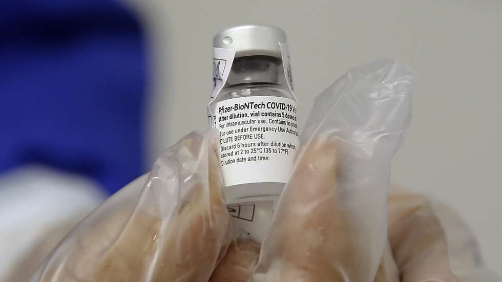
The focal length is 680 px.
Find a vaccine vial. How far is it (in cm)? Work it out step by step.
Position in the image: (254, 112)
Endpoints: (249, 25), (257, 200)
Apparent size = √((257 − 249)² + (200 − 25)²) = 175 px
True size ≈ 3.2 cm
Distance from the camera = focal length × true size / apparent size = 680 × 3.2 / 175 = 12.4 cm
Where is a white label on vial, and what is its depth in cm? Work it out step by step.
Position in the image: (256, 139)
Endpoints: (252, 182), (262, 96)
Apparent size = √((262 − 252)² + (182 − 96)²) = 87 px
True size ≈ 1.6 cm
Distance from the camera = focal length × true size / apparent size = 680 × 1.6 / 87 = 12.5 cm
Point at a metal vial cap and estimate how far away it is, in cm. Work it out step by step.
Position in the image: (251, 40)
Endpoints: (212, 39), (286, 41)
Apparent size = √((286 − 212)² + (41 − 39)²) = 74 px
True size ≈ 1.4 cm
Distance from the camera = focal length × true size / apparent size = 680 × 1.4 / 74 = 12.9 cm
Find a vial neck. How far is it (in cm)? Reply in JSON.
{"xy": [254, 70], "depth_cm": 12.8}
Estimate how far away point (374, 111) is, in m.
0.13
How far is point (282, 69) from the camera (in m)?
0.13
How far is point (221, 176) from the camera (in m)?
0.13
